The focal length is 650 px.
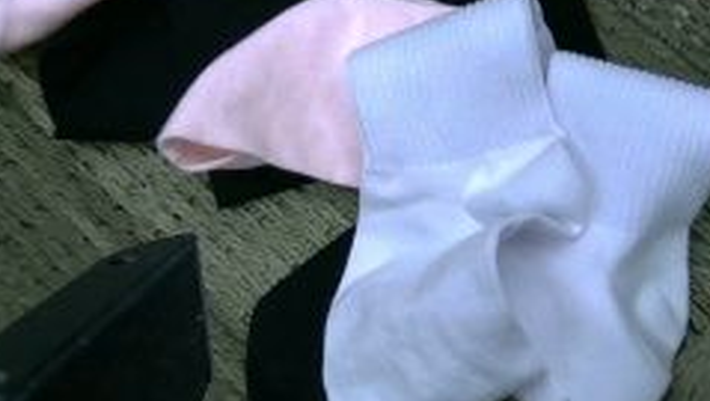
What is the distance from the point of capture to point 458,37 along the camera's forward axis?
22.6 cm

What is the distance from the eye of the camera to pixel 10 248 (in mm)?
288

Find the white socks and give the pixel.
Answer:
[503,253]

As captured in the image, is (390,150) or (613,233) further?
(390,150)

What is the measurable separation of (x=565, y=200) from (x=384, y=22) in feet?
0.33

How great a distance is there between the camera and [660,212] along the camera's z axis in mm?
213

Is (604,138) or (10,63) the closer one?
(604,138)

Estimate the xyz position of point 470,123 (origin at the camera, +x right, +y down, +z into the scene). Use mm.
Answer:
(42, -28, 230)

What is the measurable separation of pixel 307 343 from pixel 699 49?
0.637ft

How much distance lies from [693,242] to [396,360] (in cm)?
12.7

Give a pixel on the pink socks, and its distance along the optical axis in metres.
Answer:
(280, 84), 0.253 metres

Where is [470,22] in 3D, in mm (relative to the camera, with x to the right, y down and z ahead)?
(41, -63, 225)

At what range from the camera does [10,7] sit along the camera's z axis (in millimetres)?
271

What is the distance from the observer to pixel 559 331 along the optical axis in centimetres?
21.0

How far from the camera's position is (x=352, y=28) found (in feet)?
0.85

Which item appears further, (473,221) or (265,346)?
(265,346)

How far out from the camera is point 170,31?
279mm

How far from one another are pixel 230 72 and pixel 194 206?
61 millimetres

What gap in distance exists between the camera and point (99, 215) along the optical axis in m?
0.28
